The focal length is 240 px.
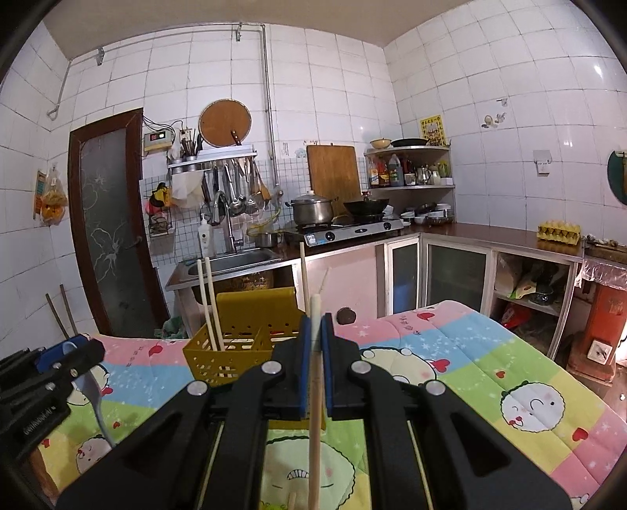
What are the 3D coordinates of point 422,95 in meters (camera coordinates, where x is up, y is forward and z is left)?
(1.497, 1.698, -0.999)

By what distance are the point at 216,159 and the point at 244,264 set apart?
0.738 metres

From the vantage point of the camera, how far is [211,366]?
0.759 feet

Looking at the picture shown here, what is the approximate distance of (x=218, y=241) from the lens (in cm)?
151.7

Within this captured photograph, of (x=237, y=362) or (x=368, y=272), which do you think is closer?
(x=237, y=362)

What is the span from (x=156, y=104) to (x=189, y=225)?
36.93 inches

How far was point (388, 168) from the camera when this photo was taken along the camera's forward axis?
187.5 cm

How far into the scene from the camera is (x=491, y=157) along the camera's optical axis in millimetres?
1331

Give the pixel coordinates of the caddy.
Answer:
[235, 345]

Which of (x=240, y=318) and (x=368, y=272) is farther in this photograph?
(x=368, y=272)

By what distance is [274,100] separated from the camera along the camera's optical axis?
152.1 cm

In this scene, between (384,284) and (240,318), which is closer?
(240,318)

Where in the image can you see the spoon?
(92,388)

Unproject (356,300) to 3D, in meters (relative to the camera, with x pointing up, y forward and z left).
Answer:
(-0.261, 1.451, -0.259)

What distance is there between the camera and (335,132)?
1.781 meters

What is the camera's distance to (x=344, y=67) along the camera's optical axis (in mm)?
1707

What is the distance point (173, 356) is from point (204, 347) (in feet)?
0.690

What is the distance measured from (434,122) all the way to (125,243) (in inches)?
103.10

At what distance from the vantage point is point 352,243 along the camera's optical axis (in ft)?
4.414
